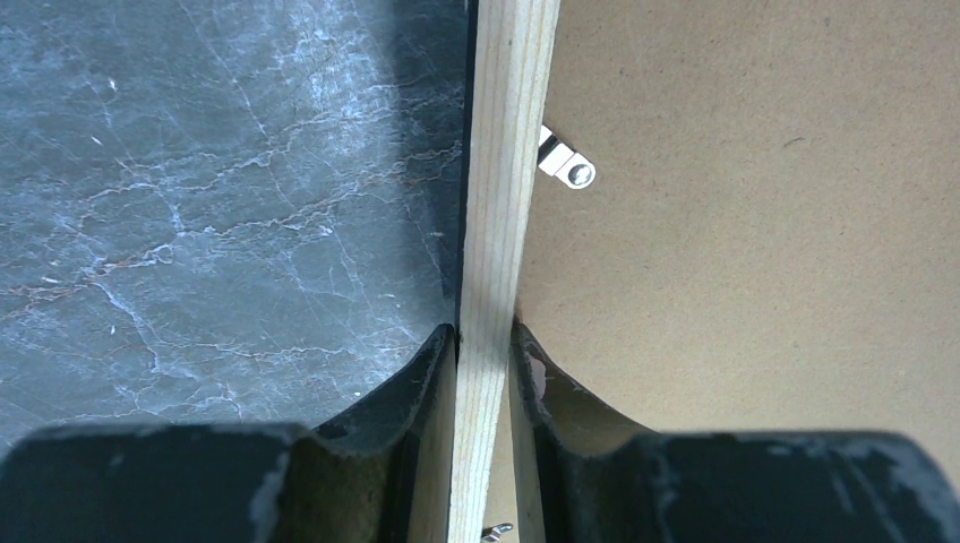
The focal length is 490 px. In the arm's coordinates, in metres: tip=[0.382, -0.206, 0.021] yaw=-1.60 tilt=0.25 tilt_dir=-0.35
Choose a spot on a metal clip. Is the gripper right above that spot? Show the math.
Metal clip: at (562, 163)
Going straight down, the gripper lands at: (481, 334)
Error right in the picture ~ 0.020 m
Error up in the picture ~ 0.055 m
Picture right, in the arm's axes = (cos(yaw), sin(yaw)) = (cos(-1.60), sin(-1.60)) = (-0.029, -1.000)
Picture up, in the arm's axes = (-sin(yaw), cos(yaw)) = (1.000, -0.029)
Move = error right * picture right + error up * picture up = 0.020 * (-0.029, -1.000) + 0.055 * (1.000, -0.029) = (0.054, -0.022) m
Target = tip + move = (0.382, -0.206) + (0.054, -0.022) = (0.436, -0.228) m
Distance to move = sqrt(0.054**2 + (-0.022)**2) = 0.058 m
Lined up (within 0.02 m)? 0.058 >= 0.02, so no
